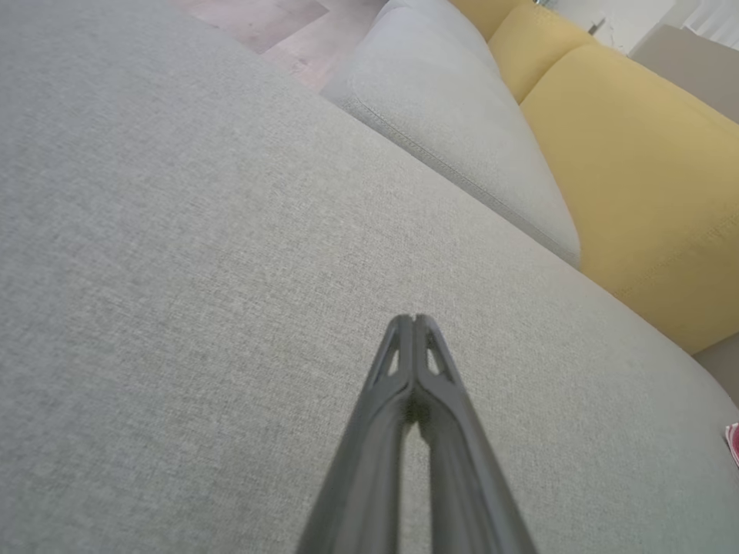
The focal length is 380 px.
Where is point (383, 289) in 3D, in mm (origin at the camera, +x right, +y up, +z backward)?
(10, -8, -240)

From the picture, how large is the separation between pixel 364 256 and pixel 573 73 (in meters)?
1.335

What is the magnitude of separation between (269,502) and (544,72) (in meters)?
1.737

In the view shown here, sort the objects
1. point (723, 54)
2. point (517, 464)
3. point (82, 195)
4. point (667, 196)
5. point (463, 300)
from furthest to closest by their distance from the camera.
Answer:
point (723, 54) → point (667, 196) → point (463, 300) → point (517, 464) → point (82, 195)

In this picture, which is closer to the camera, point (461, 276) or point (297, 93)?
point (461, 276)

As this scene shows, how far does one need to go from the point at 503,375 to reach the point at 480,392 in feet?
0.096

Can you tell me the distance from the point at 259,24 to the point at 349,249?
151.4 cm

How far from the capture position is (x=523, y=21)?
6.325ft

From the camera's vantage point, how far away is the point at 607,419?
27.4 cm

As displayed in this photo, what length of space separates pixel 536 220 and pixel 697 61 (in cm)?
113.0

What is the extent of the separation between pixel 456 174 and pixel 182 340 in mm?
520

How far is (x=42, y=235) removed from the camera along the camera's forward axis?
0.537ft

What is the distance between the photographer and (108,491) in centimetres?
12.7

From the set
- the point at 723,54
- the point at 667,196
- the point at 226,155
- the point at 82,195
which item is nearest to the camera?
the point at 82,195

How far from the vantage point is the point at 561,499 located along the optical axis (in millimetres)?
208

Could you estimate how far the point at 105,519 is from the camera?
0.122 m

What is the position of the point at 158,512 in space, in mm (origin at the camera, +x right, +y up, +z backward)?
(-72, -80, -129)

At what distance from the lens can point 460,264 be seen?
30.5cm

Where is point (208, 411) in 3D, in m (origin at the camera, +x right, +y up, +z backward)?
(-0.064, -0.054, -0.153)

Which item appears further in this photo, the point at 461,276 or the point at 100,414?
the point at 461,276

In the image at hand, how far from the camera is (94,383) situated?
5.59 inches

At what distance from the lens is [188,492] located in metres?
0.136

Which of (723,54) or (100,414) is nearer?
(100,414)
